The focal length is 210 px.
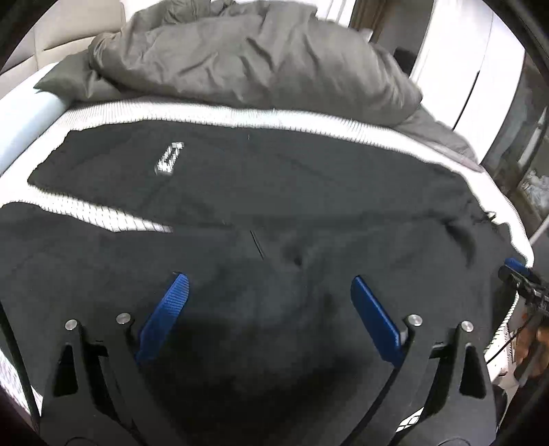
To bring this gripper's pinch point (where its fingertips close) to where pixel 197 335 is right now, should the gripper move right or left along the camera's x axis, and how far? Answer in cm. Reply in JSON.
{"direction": "left", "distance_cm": 5.4}

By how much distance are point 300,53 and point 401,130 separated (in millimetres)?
423

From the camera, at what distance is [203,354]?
0.132m

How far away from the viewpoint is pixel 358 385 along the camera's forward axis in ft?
0.425

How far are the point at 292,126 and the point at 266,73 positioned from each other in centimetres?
15.3

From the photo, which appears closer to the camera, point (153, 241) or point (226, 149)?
point (153, 241)

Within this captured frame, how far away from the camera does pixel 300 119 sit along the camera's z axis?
1.547 ft

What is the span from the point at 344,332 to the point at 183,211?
0.679ft

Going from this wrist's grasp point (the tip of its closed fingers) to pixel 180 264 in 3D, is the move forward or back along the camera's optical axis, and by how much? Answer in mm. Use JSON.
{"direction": "forward", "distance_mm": 48}

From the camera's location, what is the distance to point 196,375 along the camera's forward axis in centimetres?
11.9

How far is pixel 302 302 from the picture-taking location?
182 mm

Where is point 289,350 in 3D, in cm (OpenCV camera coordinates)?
(1.8, 10.7, 14.8)

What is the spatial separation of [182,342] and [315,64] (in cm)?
58.0

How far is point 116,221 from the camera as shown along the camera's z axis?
0.617ft

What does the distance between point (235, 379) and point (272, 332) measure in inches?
2.03

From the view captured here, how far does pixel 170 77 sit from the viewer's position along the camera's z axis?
38.6cm

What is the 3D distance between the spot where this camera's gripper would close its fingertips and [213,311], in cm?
6.7

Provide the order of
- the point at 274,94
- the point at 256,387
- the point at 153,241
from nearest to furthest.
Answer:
the point at 256,387 → the point at 153,241 → the point at 274,94

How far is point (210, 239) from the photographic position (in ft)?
0.679

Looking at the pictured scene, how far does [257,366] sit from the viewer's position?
0.135 meters

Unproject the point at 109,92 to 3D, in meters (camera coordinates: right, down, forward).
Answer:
(-0.436, -0.351, 0.379)

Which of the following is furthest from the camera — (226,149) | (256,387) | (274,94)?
(274,94)

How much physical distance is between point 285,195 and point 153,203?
6.43 inches

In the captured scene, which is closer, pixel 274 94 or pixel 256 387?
pixel 256 387

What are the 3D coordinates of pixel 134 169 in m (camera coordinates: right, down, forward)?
(-0.185, -0.070, 0.247)

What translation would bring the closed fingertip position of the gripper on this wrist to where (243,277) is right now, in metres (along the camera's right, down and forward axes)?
(-0.022, 0.018, 0.057)
